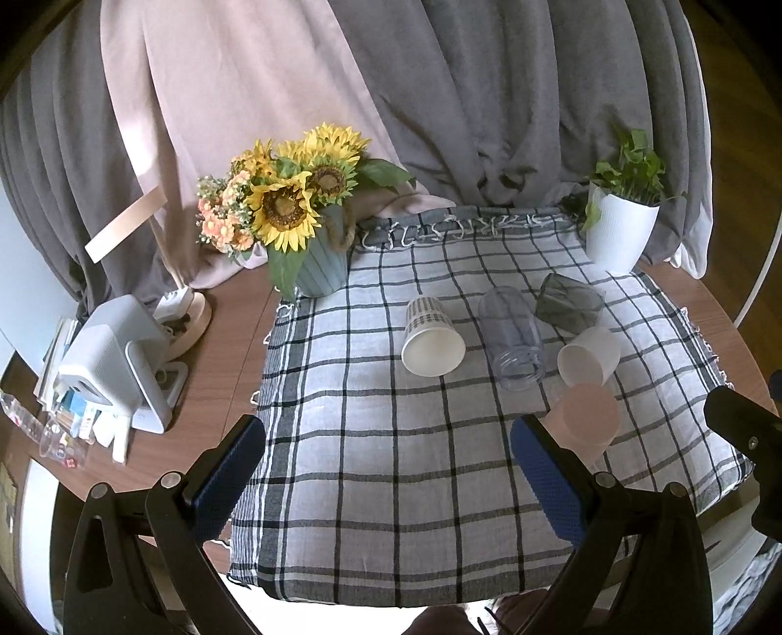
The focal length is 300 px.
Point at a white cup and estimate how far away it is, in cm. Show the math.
Pixel: (433, 349)
Endpoints: (405, 333), (463, 340)
Apparent size = √((463 − 405)² + (340 − 333)²) = 58 px
True size ≈ 6.6 cm
Distance from the camera = focal length × true size / apparent size = 300 × 6.6 / 58 = 34.1 cm
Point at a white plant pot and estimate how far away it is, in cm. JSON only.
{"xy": [617, 239], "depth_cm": 38.2}
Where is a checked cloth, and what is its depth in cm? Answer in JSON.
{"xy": [386, 490], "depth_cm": 27.6}
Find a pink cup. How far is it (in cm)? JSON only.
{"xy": [582, 422], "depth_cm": 18.6}
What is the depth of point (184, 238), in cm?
56.8
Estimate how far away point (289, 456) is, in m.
0.316
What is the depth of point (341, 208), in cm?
42.1
